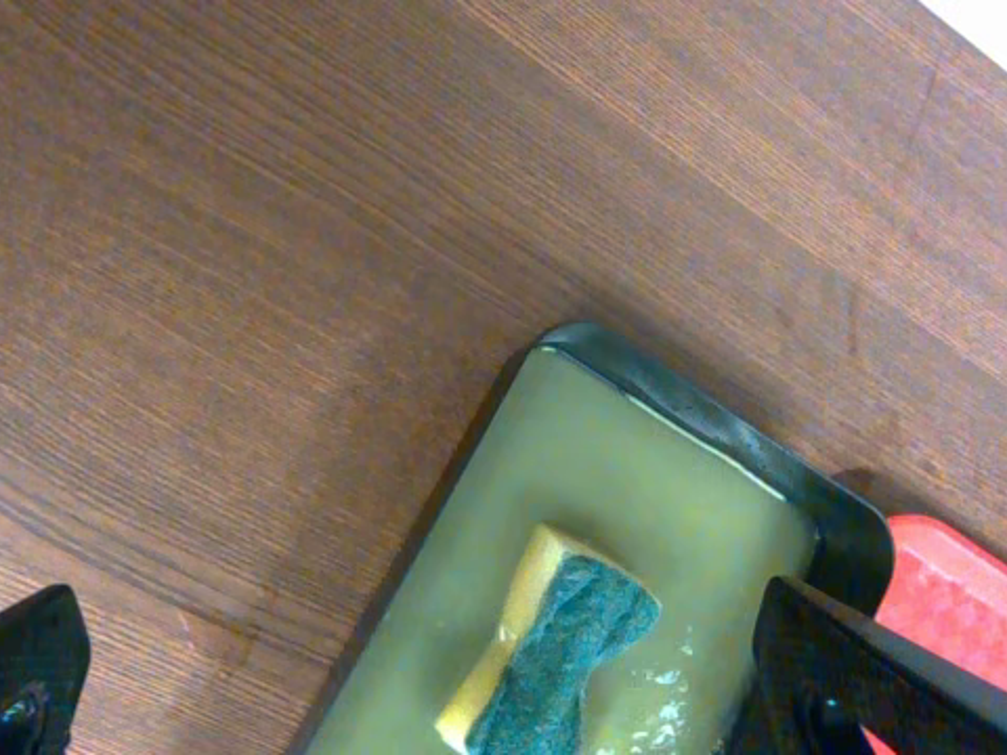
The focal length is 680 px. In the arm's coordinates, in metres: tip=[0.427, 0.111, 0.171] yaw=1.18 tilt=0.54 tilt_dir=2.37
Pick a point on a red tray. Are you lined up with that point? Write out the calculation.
Red tray: pixel (961, 605)
Going straight down, the gripper lands at: (321, 481)
Error right in the picture ≈ 0.321 m
Error up in the picture ≈ -0.066 m
Picture right, in the arm's axes = (cos(yaw), sin(yaw)) = (cos(1.18), sin(1.18)) = (0.381, 0.925)
Picture up, in the arm's axes = (-sin(yaw), cos(yaw)) = (-0.925, 0.381)
Move = error right * picture right + error up * picture up = 0.321 * (0.381, 0.925) + (-0.066) * (-0.925, 0.381) = (0.183, 0.272) m
New position = tip + move = (0.427, 0.111) + (0.183, 0.272) = (0.610, 0.383) m
Length of the move = sqrt(0.183^2 + 0.272^2) = 0.328 m
Lined up (within 0.02 m)? 0.328 >= 0.02, so no
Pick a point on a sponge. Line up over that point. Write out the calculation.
Sponge: pixel (580, 609)
Going straight down, the gripper lands at: (321, 481)
Error right in the picture ≈ 0.101 m
Error up in the picture ≈ -0.049 m
Picture right, in the arm's axes = (cos(yaw), sin(yaw)) = (cos(1.18), sin(1.18)) = (0.381, 0.925)
Picture up, in the arm's axes = (-sin(yaw), cos(yaw)) = (-0.925, 0.381)
Move = error right * picture right + error up * picture up = 0.101 * (0.381, 0.925) + (-0.049) * (-0.925, 0.381) = (0.084, 0.075) m
New position = tip + move = (0.427, 0.111) + (0.084, 0.075) = (0.511, 0.186) m
Length of the move = sqrt(0.084^2 + 0.075^2) = 0.113 m
Lined up to begin with (within 0.02 m)? 0.113 >= 0.02, so no
